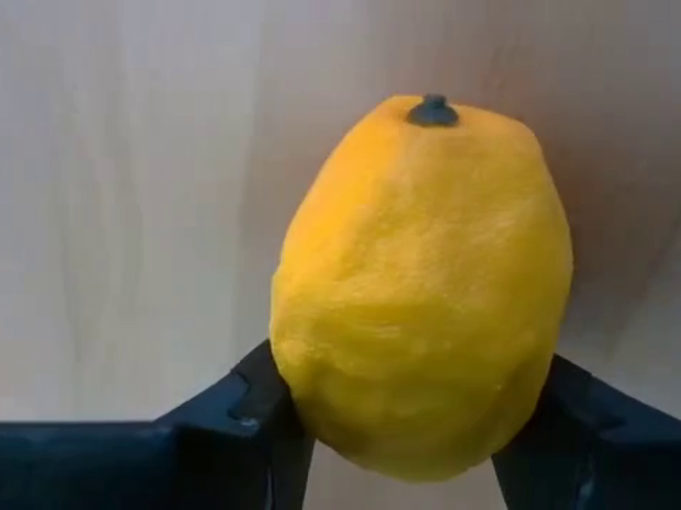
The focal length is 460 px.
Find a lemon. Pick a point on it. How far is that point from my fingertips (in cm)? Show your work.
Where the fingertips would meet: pixel (400, 340), depth: about 11.0 cm
Lemon: pixel (422, 284), depth: about 6.5 cm
Forward = object depth - fingertip depth = 6.5 - 11.0 = -4.5 cm
Right of the fingertips: about -0.1 cm
Down from the fingertips: about -1.6 cm
Total distance = sqrt(forward^2 + right^2 + down^2) = sqrt((-4.5)^2 + (-0.1)^2 + (-1.6)^2) = 4.8 cm
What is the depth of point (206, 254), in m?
0.118
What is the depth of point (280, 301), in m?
0.074
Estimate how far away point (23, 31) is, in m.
0.101
